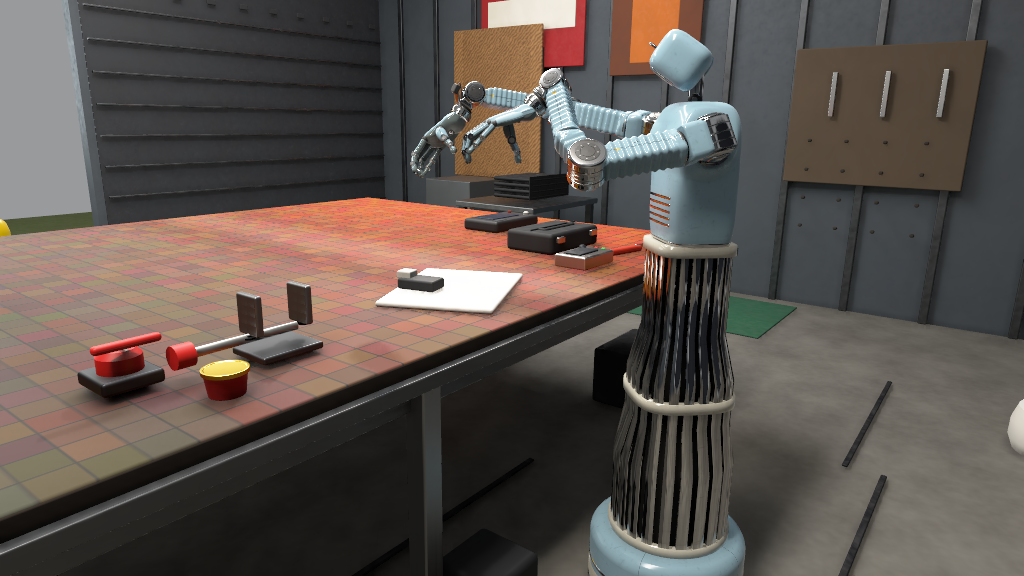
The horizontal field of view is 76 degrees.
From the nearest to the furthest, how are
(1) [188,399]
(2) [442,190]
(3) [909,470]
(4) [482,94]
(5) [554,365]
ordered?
(1) [188,399]
(4) [482,94]
(3) [909,470]
(5) [554,365]
(2) [442,190]

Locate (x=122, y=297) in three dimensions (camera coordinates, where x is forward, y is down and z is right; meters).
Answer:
(2.029, 0.029, -1.193)

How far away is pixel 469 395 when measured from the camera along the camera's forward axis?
3.57 metres

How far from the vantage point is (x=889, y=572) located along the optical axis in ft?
7.23

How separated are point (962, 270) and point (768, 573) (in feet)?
12.10

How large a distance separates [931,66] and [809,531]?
3718 millimetres

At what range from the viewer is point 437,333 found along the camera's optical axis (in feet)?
5.67

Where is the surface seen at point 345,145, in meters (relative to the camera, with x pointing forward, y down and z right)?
(7.687, -1.654, -1.933)

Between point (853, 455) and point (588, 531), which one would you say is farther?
point (853, 455)

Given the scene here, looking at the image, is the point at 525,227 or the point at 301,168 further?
the point at 301,168

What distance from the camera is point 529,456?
9.622ft

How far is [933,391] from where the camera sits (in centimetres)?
371.2

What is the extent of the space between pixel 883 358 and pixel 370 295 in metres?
3.56

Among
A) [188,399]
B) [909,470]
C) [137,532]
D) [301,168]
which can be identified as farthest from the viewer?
[301,168]

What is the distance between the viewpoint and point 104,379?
4.203 ft

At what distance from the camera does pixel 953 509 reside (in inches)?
101.20

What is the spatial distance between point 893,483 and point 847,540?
1.803 feet

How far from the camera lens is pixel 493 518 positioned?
2.47 meters

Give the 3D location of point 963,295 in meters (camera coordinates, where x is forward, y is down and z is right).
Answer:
(4.803, 0.054, 3.274)

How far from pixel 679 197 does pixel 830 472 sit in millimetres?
1789

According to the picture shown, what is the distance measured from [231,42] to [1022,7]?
6420 millimetres

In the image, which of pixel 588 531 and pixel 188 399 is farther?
pixel 588 531

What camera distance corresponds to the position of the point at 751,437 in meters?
3.14
